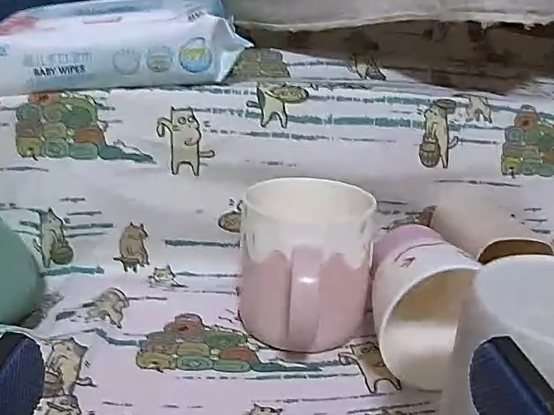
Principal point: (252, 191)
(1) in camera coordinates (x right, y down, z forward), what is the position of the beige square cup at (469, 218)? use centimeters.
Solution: (16.4, 2.1, 36.1)
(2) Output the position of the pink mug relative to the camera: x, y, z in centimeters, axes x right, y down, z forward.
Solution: (3.0, 2.3, 27.6)
